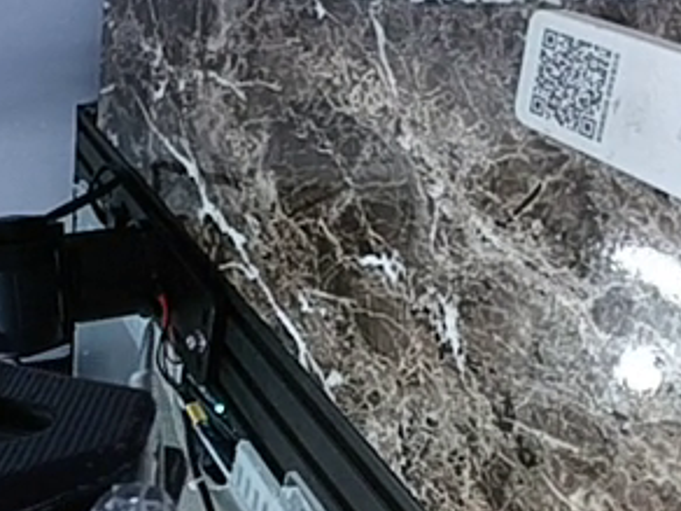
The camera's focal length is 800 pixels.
Say the depth of pixel column 145, row 269.
A) 24.3 centimetres
B) 11.3 centimetres
C) 52.3 centimetres
D) 5.3 centimetres
C
Where along the depth axis is pixel column 313, row 33, counting from the camera?
A) 35.7 centimetres
B) 69.6 centimetres
A
depth of pixel column 110, row 120
A) 39.3 centimetres
B) 60.7 centimetres
C) 25.4 centimetres
D) 16.5 centimetres
B
What distance is pixel column 323, row 351 from the camera at?
A) 38.9 centimetres
B) 80.9 centimetres
C) 56.1 centimetres
D) 26.9 centimetres
A
Tell me which of pixel column 476, row 194 and pixel column 148, row 85 is more distant from the lens.
A) pixel column 476, row 194
B) pixel column 148, row 85
B
